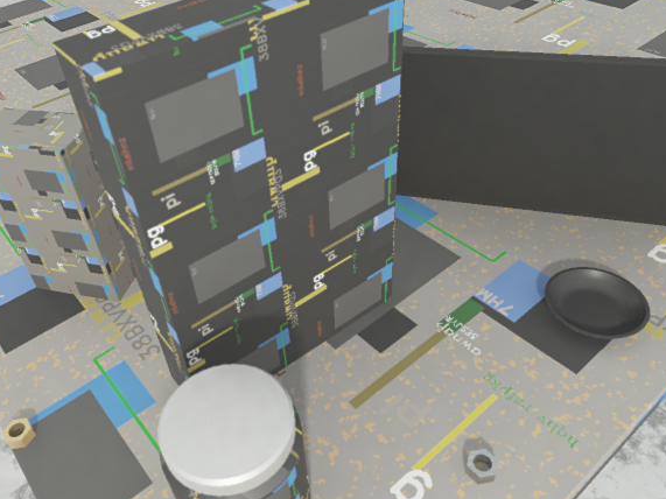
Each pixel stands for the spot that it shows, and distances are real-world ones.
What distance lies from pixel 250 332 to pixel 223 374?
0.312 ft

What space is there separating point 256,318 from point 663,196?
39.6 cm

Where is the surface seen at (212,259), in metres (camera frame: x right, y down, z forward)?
(-0.076, 0.006, 0.376)

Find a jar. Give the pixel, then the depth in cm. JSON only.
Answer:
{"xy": [236, 455], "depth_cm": 30.8}

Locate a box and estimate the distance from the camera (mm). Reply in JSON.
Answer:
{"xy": [51, 202], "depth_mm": 483}

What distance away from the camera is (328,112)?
37.6 cm

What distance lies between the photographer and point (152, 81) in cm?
28.6

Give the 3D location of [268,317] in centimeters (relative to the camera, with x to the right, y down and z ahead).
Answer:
(-4.8, 5.1, 44.6)

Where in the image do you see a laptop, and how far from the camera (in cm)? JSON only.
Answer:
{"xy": [581, 129], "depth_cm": 52.5}

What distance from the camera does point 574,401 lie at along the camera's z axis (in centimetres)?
46.7

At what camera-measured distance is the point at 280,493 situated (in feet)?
1.062

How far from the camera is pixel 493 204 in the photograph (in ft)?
2.095

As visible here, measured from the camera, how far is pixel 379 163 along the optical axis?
1.435 ft

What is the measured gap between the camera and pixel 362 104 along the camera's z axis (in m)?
0.393

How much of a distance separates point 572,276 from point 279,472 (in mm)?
345

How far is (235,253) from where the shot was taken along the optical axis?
387 mm

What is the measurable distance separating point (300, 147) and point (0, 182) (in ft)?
0.908

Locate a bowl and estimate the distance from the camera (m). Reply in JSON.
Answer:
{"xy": [597, 302], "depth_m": 0.534}

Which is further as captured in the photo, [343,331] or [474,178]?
[474,178]
